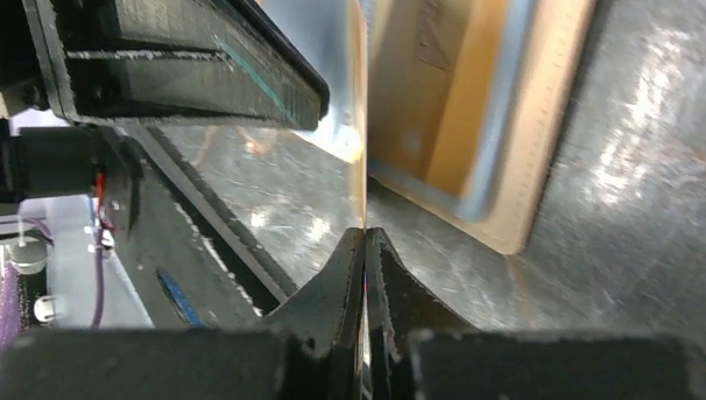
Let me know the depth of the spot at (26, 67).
16.2 cm
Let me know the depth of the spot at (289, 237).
24.0 cm
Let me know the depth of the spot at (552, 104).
12.4 cm
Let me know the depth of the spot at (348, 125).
18.8 cm
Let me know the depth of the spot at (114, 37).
16.5 cm
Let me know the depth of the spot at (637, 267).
11.8 cm
